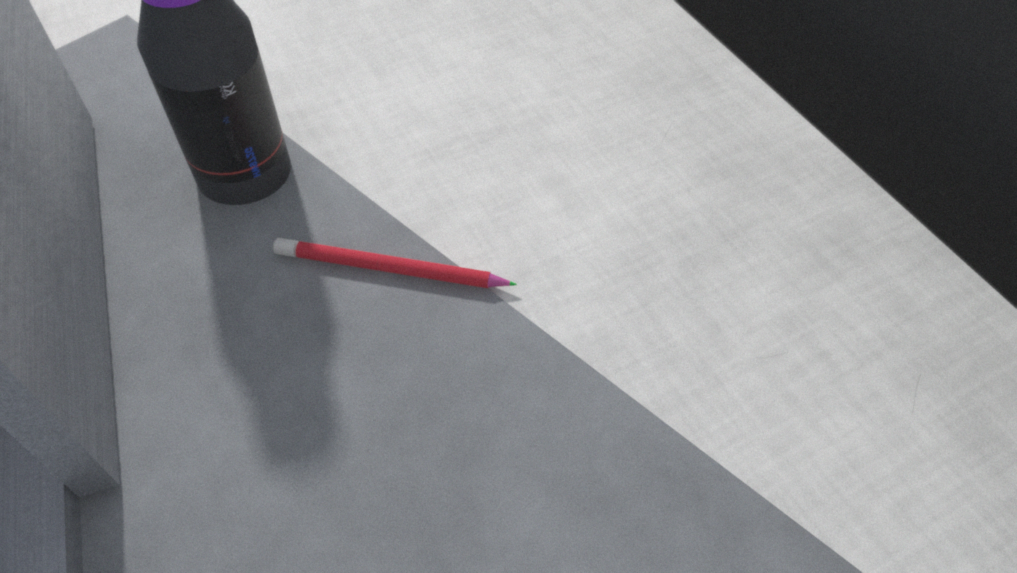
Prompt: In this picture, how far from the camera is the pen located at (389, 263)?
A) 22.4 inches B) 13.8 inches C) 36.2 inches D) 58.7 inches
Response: B

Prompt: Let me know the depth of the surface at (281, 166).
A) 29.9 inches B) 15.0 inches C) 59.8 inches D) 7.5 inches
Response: B

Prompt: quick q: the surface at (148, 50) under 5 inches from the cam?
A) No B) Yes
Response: A

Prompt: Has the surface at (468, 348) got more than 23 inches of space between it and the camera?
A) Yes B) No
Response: B

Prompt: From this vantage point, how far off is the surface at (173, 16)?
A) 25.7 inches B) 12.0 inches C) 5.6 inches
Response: B

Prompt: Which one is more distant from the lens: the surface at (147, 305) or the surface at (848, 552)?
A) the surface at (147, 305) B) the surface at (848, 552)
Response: A

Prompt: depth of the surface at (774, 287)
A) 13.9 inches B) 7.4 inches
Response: A

